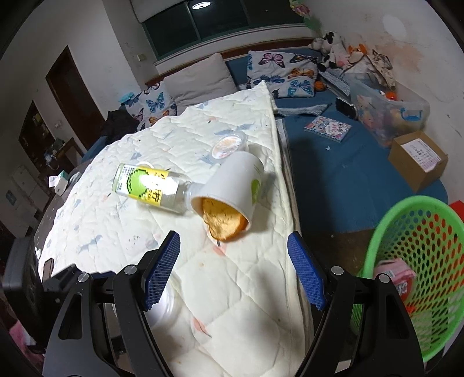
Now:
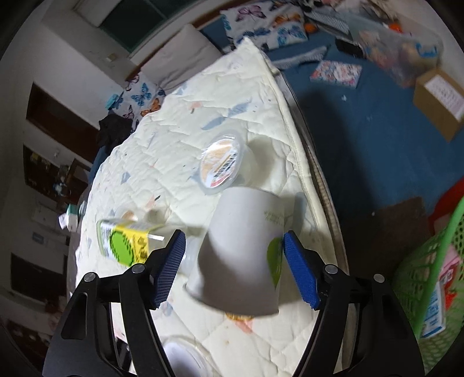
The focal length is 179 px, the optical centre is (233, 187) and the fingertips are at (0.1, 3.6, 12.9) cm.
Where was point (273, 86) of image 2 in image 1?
[271, 117]
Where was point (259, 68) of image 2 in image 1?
[265, 104]
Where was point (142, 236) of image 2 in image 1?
[162, 174]
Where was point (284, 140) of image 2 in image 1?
[269, 147]
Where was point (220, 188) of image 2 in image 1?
[224, 159]
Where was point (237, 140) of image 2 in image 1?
[241, 139]
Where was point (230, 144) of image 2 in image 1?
[236, 139]
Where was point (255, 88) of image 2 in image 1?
[259, 116]
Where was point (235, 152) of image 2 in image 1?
[238, 144]
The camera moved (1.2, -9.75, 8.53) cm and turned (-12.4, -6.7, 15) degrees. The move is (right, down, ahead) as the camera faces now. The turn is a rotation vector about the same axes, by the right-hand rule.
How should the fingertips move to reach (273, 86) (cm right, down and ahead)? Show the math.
In image 1: (271, 117)
Lens distortion: too large to triangulate
Depth: about 22.1 cm
Right of the camera: about 5.6 cm
Down from the camera: about -14.3 cm
From the fingertips = (right, down, depth) - fingertips = (5.6, -14.3, 22.1) - (0.1, 3.6, 12.9) = (5.5, -17.9, 9.2) cm
Between the fingers? no
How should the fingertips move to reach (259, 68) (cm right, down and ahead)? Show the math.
In image 1: (265, 104)
Lens distortion: too large to triangulate
Depth: about 24.4 cm
Right of the camera: about 4.1 cm
Down from the camera: about -19.4 cm
From the fingertips = (right, down, depth) - fingertips = (4.1, -19.4, 24.4) - (0.1, 3.6, 12.9) = (4.0, -23.0, 11.5) cm
Between the fingers? no
